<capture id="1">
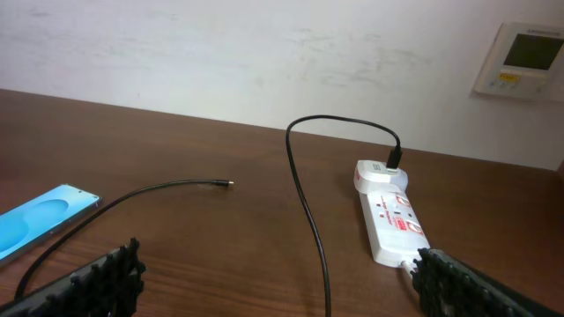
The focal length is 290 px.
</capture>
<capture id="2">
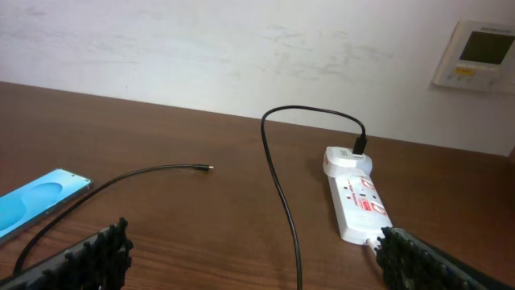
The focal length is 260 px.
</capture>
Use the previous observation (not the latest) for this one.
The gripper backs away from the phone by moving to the right.
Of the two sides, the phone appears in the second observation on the left.
